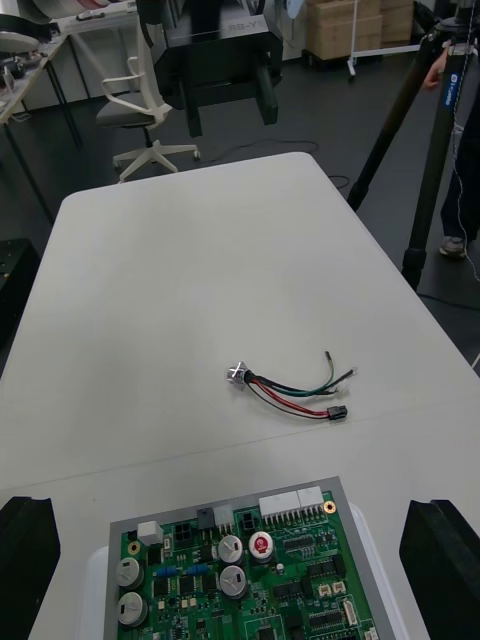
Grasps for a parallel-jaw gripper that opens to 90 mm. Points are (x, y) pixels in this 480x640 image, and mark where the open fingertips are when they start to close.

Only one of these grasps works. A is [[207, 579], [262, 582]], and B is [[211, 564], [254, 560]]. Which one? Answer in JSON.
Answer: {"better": "A", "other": "blocked"}

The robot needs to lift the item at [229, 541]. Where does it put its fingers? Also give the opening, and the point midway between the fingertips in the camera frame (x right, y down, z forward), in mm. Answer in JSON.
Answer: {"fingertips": [[226, 527], [244, 614]], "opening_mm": 57, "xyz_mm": [0, 178, 281]}

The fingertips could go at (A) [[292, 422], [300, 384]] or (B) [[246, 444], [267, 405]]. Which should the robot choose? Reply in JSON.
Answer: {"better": "A", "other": "misses"}

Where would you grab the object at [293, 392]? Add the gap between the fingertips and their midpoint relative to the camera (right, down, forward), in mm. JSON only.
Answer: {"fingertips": [[278, 412], [292, 385]], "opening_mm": 49, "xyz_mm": [71, 108, 547]}

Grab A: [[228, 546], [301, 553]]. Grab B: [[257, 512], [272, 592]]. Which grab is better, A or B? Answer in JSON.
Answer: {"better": "B", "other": "blocked"}

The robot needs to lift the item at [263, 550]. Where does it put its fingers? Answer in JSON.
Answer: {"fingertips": [[254, 528], [267, 574]]}

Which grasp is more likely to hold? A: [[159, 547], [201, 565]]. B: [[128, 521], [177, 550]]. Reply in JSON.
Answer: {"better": "B", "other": "finger_hits_object"}

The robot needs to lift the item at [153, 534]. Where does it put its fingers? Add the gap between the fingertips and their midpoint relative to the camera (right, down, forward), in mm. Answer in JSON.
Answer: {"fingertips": [[132, 526], [172, 544]], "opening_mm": 36, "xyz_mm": [-64, 166, 301]}

